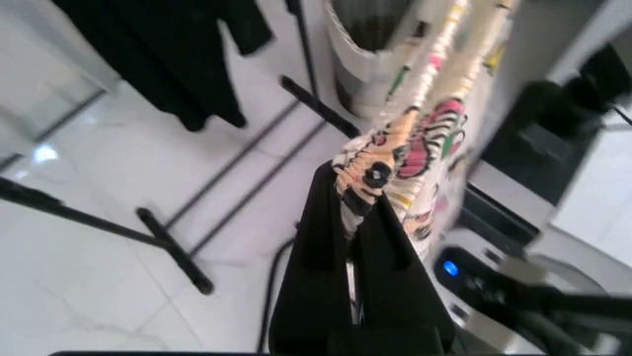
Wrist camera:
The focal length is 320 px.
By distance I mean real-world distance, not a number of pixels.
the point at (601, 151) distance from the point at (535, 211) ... 832 millimetres
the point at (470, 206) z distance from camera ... 543 millimetres
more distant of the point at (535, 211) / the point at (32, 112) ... the point at (32, 112)
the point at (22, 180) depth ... 1260 millimetres
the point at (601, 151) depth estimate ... 1070 millimetres
